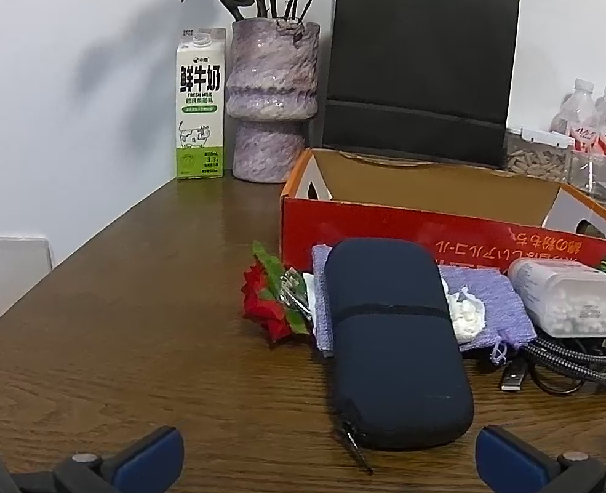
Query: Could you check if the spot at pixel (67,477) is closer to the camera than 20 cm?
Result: yes
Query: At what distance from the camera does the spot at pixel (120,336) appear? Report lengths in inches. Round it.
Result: 12
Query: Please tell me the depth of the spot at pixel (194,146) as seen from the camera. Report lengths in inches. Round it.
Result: 27
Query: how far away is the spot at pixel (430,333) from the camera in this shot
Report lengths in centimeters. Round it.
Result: 24
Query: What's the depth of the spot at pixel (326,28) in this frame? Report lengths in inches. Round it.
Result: 27
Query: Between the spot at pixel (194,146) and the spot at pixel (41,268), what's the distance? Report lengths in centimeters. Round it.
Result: 51
